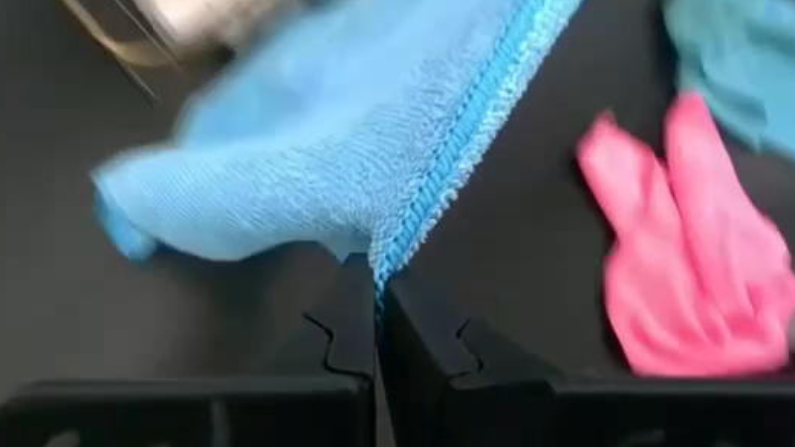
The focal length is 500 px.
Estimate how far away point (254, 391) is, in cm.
3.5
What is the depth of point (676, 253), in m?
0.406
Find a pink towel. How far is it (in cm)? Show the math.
Location: (702, 287)
Endpoints: (605, 263), (770, 220)
Span in the image = sqrt((770 - 605)^2 + (263 - 220)^2) = 171 px
Actual span ≈ 14.6 cm
Distance = focal length * actual span / span in the image = 500 * 14.6 / 171 = 42.7 cm
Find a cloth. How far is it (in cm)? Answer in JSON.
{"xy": [352, 175], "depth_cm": 12.6}
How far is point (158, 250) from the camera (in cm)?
33.9
